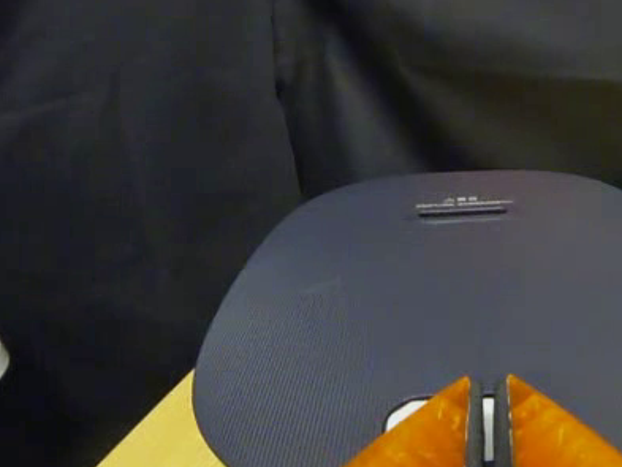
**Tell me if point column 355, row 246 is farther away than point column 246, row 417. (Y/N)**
Y

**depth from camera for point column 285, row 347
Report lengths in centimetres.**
The camera is 16.7 cm from point column 285, row 347.

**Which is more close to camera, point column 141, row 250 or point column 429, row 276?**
Point column 429, row 276, I think.

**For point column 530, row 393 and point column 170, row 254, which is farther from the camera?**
My answer is point column 170, row 254.

